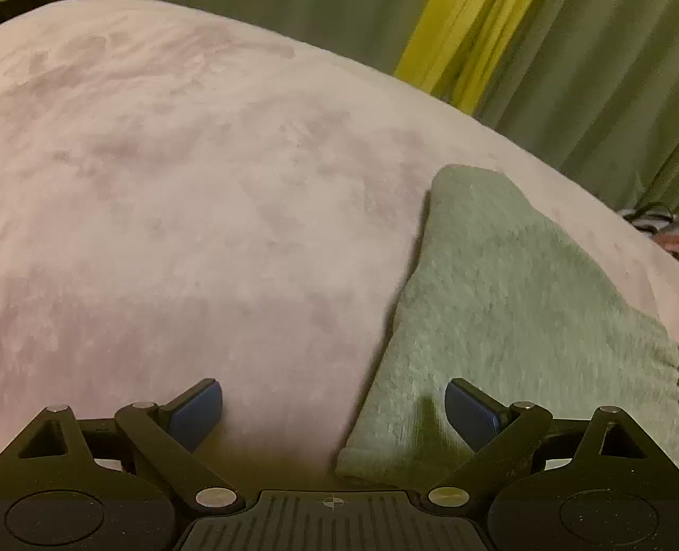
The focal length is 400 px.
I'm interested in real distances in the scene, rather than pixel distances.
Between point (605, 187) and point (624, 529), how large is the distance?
1.471 metres

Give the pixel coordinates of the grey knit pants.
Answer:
(505,319)

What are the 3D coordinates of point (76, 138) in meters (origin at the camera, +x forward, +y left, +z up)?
(0.240, 0.199, 0.107)

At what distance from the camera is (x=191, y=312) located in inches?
7.76

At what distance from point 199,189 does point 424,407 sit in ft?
0.634

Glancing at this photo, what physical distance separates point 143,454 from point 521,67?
1.173 meters

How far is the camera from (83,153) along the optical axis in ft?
0.772

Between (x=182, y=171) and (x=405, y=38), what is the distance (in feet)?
2.936

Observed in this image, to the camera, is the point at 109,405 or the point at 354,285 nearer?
the point at 109,405

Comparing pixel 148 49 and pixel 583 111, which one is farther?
pixel 583 111

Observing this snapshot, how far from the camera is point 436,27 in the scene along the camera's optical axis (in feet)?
2.835

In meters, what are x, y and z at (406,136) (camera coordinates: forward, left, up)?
(0.375, -0.067, 0.140)

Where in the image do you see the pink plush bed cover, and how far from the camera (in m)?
(145, 214), 0.223 m

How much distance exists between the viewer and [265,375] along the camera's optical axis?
0.627ft

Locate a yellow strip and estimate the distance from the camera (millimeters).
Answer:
[467,18], 827 millimeters

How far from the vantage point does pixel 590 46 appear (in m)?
0.801

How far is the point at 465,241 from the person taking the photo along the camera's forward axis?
239 millimetres

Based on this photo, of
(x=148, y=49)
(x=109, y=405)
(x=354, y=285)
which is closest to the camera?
(x=109, y=405)

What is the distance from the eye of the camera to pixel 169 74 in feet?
1.052

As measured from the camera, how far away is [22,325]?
0.155 m
